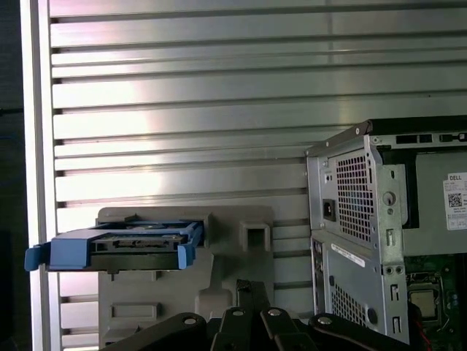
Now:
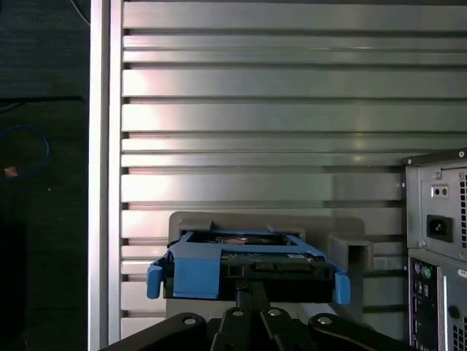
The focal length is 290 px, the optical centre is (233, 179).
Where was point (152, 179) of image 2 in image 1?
[84, 180]
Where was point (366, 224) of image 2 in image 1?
[276, 211]
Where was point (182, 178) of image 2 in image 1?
[111, 177]
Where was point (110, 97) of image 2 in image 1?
[42, 109]
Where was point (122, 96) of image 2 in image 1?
[53, 107]
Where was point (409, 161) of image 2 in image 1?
[307, 152]
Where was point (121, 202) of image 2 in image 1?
[56, 202]
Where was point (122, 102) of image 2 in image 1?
[54, 112]
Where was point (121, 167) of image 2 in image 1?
[55, 170]
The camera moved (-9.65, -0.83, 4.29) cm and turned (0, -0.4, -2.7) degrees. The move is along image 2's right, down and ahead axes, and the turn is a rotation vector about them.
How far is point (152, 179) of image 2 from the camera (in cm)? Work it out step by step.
In image 1: (84, 180)
Lens distortion: small
Corrected for the turn = (84, 180) rotated by (0, 0.4, 2.7) degrees = (87, 173)
Shift in x = 87 - 152 = -65 px
Pixels from centre = 87 - 233 = -146 px
Depth = (focal length × move right - pixels from centre × move ahead) / shift = (290 × (-9.65) - (-146) × 4.29) / (-65) = (-2798.5 - (-626.34)) / (-65) = -2172.16 / (-65) = 33.4 cm
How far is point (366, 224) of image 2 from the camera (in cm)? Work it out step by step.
In image 1: (276, 211)
Lens distortion: small
Corrected for the turn = (276, 211) rotated by (0, 0.4, 2.7) degrees = (277, 213)
Shift in x = 277 - 366 = -89 px
Pixels from centre = 277 - 233 = 44 px
Depth = (focal length × move right - pixels from centre × move ahead) / shift = (290 × (-9.65) - 44 × 4.29) / (-89) = (-2798.5 - 188.76) / (-89) = -2987.26 / (-89) = 33.6 cm
